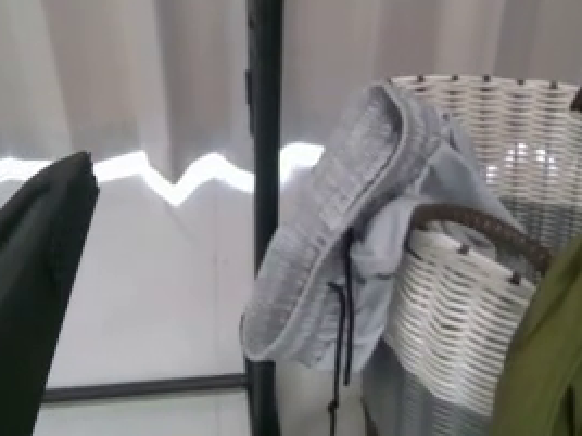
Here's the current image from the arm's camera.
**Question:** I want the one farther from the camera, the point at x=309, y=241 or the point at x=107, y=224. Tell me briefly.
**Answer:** Probably the point at x=107, y=224.

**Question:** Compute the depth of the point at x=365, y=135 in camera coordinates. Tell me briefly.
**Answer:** Roughly 523 mm from the viewpoint.

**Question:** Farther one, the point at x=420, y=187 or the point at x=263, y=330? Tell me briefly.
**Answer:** The more distant is the point at x=263, y=330.

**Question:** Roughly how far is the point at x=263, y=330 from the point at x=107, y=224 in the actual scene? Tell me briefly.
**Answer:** Somewhere around 723 mm.

